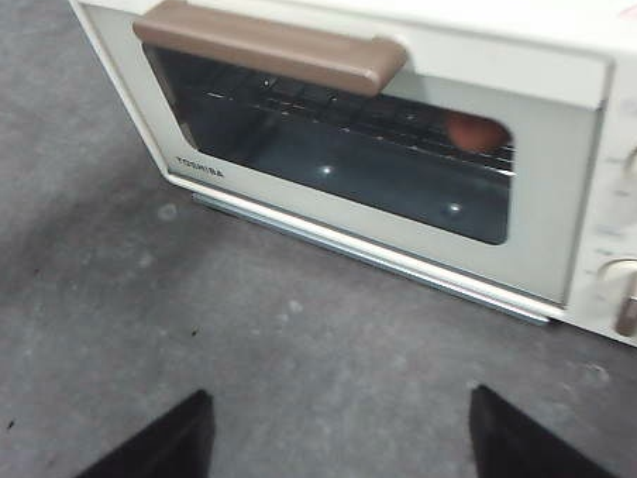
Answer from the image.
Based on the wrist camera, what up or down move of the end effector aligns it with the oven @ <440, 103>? Moving 3.4 cm up aligns it.
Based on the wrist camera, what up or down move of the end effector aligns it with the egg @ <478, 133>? Moving 1.3 cm up aligns it.
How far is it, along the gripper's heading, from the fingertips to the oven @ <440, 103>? About 18.0 cm, forward only.
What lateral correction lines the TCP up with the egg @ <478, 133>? Probably 7.1 cm to the right.
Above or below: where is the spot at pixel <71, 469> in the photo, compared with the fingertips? In the photo, the spot at pixel <71, 469> is below the fingertips.
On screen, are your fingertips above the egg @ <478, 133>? No.
